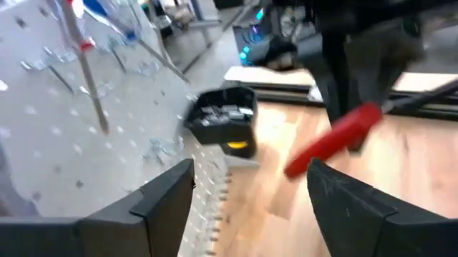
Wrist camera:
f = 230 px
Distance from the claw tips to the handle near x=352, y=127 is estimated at 61 millimeters.
